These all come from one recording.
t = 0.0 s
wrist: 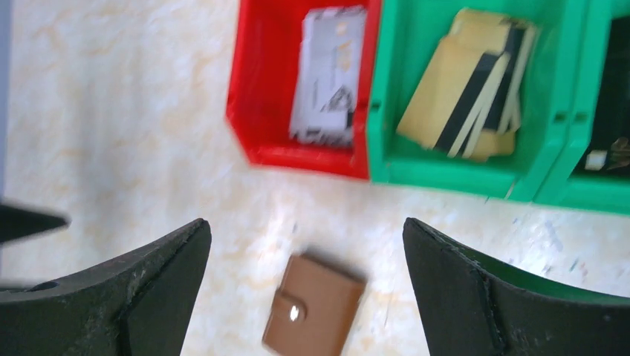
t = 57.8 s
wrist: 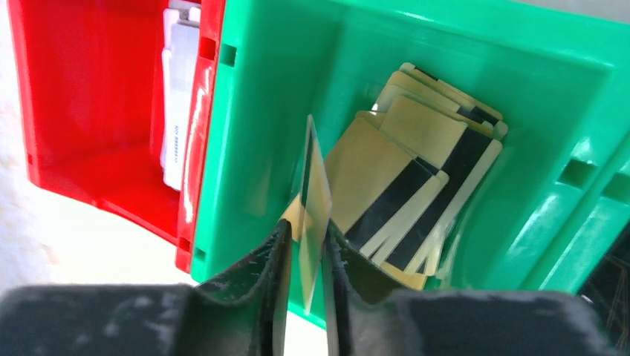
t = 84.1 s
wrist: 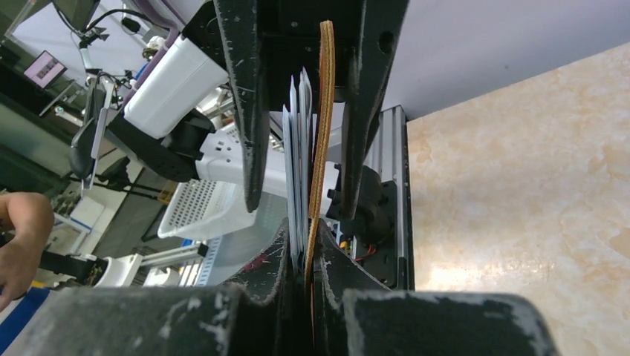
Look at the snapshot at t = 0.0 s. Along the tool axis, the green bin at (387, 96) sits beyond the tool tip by 11.3 cm.
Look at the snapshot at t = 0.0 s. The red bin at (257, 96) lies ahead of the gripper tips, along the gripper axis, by 16.6 cm.
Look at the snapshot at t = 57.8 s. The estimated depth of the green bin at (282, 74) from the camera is 13.5 cm.
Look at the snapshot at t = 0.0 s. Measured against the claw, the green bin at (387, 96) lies right.
